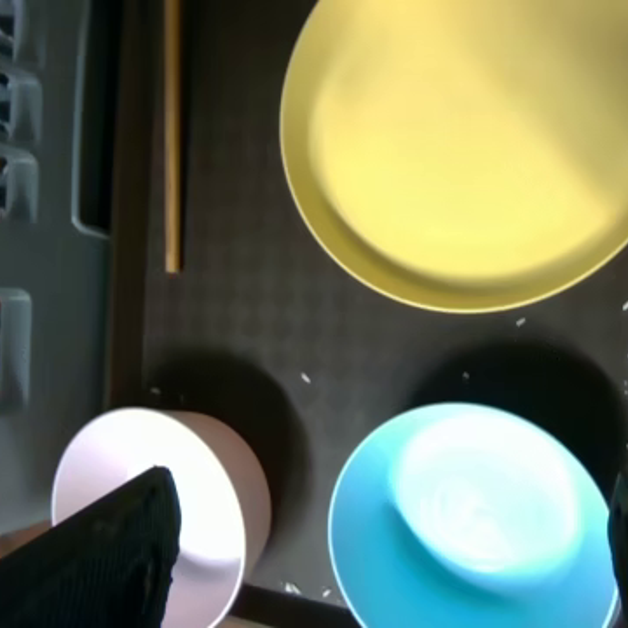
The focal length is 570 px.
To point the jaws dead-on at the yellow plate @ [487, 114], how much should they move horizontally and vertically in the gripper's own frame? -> 46 mm to the right; 45 mm up
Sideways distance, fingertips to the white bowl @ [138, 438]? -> 135 mm to the left
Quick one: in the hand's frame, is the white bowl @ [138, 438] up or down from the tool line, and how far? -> 118 mm down
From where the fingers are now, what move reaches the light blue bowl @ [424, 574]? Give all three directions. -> 18 mm to the right; 160 mm down; 126 mm forward
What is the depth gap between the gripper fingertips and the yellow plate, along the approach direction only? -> 212 mm
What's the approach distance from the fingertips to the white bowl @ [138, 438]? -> 176 mm
